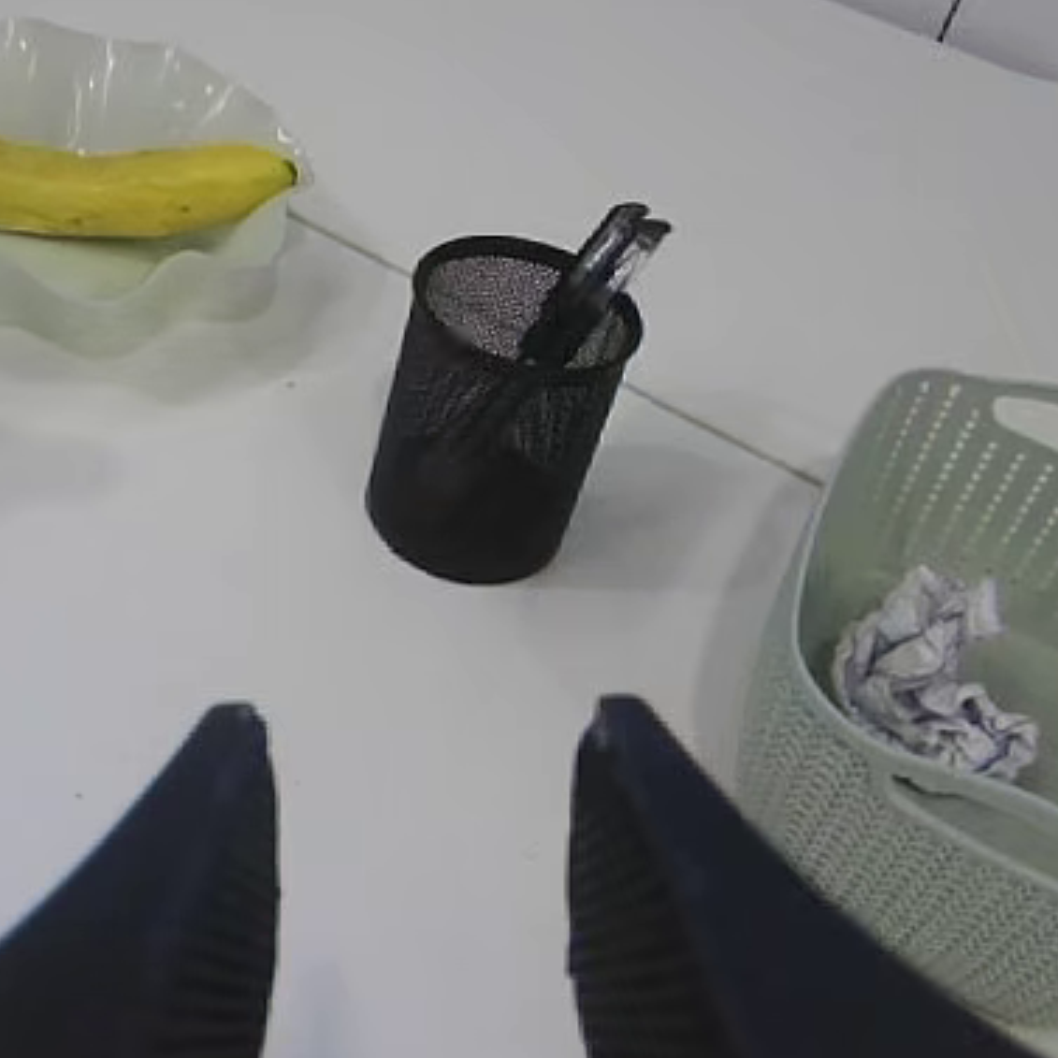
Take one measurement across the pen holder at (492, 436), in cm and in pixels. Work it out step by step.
Physical span ≈ 12.8 cm
Edges: (460, 579), (544, 244)
Apparent span = √((544 - 460)² + (579 - 244)²) = 345 px
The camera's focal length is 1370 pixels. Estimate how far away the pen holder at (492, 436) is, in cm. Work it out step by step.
Depth = focal length · physical span / apparent span = 1370 · 12.8 / 345 = 50.8 cm
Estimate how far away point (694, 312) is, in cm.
69.1
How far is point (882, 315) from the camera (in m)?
0.72
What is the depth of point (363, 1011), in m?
0.38
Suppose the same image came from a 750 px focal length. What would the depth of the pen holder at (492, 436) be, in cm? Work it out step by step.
Depth = focal length · physical span / apparent span = 750 · 12.8 / 345 = 27.8 cm
